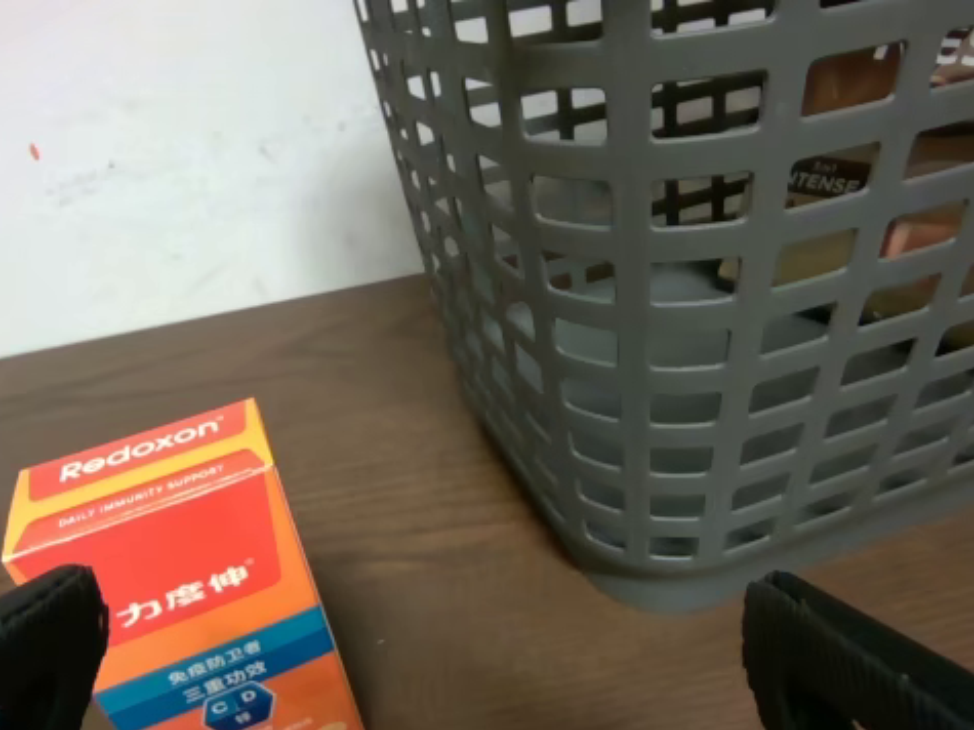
<question>If someone looks at a mirrored copy of this photo, which side, right or left, should they search for the orange box located at x=158, y=509?</question>
<answer>Right</answer>
<question>If one sentence says the orange box located at x=158, y=509 is not left of centre and another says the orange box located at x=158, y=509 is not right of centre, which sentence is wrong, the first or the second?</question>
<answer>The first</answer>
